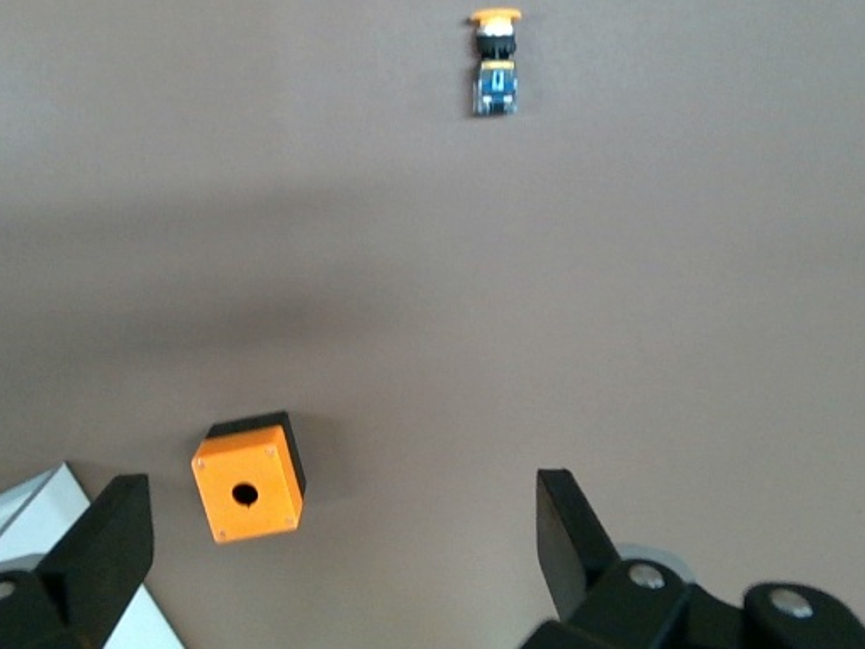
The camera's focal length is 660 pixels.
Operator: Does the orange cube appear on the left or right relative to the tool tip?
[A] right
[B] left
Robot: [B] left
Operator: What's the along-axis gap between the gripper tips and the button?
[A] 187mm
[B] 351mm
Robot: [B] 351mm
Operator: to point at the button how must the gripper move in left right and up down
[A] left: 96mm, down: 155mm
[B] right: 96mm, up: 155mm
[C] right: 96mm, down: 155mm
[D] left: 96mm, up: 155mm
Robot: [B] right: 96mm, up: 155mm
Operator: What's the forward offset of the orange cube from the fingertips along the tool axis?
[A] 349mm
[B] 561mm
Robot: [A] 349mm
